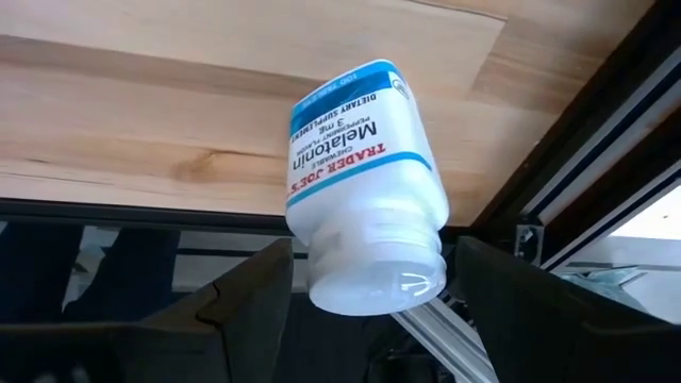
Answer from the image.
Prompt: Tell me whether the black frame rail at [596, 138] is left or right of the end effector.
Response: Right

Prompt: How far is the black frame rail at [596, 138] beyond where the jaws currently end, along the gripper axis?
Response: 5.0 centimeters

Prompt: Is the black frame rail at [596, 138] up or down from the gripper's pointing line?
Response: Up

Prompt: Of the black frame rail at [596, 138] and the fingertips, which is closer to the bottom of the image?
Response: The fingertips

